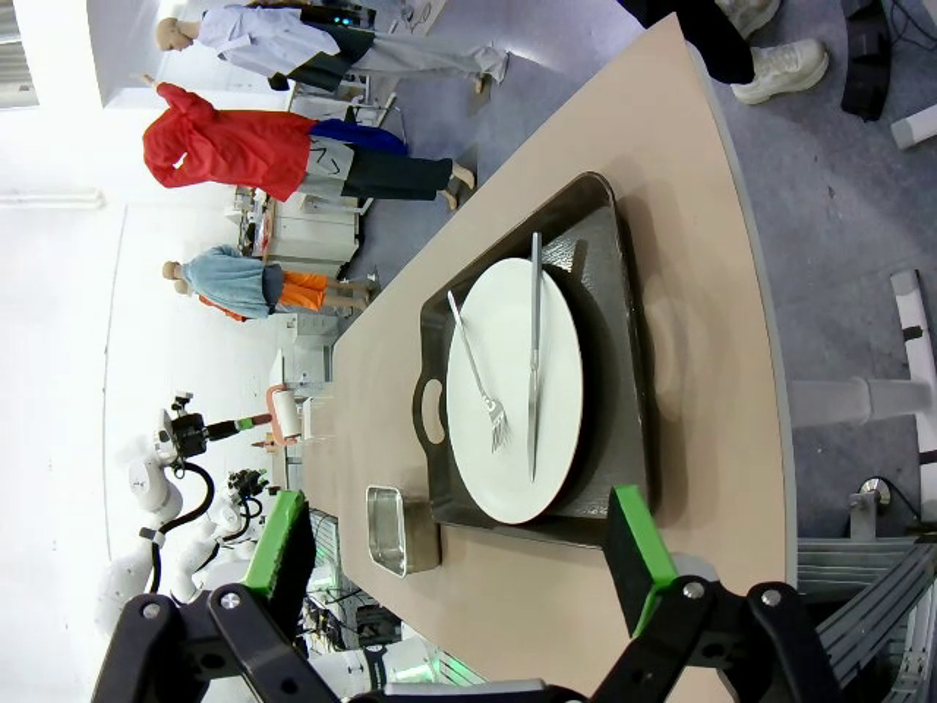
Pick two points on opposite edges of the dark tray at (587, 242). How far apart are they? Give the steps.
True span ≈ 29.0 cm
Edge pixels: (519, 225), (541, 539)
Span in the image = √((541 - 519)² + (539 - 225)²) = 315 px
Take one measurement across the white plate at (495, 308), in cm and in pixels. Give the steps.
True span ≈ 25.5 cm
Edge pixels: (513, 259), (513, 523)
Span in the image = 523 - 259 = 264 px
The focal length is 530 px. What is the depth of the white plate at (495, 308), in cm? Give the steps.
Distance = focal length × true span / span in the image = 530 × 25.5 / 264 = 51.2 cm
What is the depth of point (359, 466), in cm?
110.0
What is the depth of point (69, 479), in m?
3.665
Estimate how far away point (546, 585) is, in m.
0.475
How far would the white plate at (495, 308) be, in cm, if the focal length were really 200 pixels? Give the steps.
Distance = focal length × true span / span in the image = 200 × 25.5 / 264 = 19.3 cm
